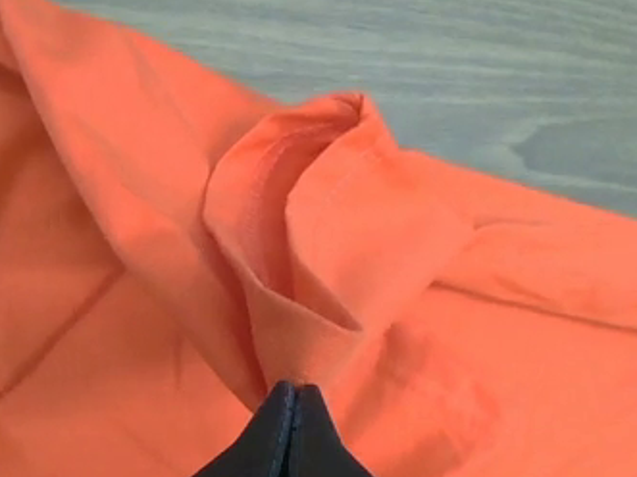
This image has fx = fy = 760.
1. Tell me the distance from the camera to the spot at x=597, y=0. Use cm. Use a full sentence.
As far as I can tell, the spot at x=597, y=0 is 38.5 centimeters from the camera.
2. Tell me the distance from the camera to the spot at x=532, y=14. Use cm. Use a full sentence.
As far as I can tell, the spot at x=532, y=14 is 36.4 centimeters from the camera.
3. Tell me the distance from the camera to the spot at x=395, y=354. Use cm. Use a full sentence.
As far as I can tell, the spot at x=395, y=354 is 29.5 centimeters from the camera.
